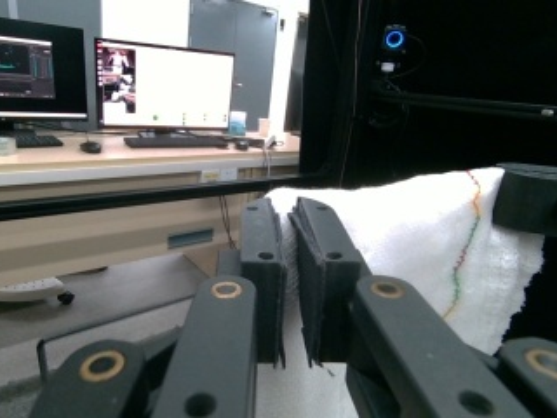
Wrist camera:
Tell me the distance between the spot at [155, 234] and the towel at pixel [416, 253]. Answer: approximately 4.6ft
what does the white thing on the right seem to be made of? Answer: it looks like soft, fluffy fabric.
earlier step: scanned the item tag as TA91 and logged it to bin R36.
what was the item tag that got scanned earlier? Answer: the item tag was TA91.
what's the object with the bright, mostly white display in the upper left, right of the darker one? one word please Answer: monitor
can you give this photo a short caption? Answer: robot gripper at a white cloth
